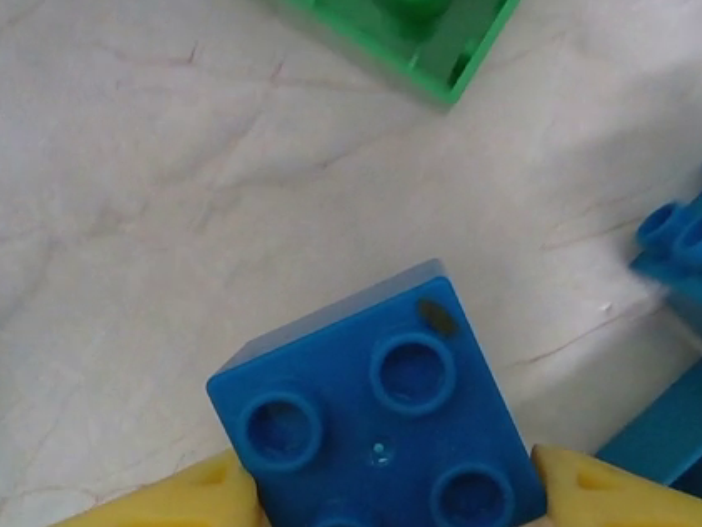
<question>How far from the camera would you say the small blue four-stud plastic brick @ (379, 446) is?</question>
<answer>7.7 cm</answer>
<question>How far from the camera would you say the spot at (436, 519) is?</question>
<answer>7.4 cm</answer>
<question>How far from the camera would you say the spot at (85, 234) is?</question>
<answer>11.8 cm</answer>
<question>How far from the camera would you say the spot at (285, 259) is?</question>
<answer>11.6 cm</answer>
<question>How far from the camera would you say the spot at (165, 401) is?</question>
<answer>12.1 cm</answer>
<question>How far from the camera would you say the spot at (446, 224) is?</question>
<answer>11.3 cm</answer>
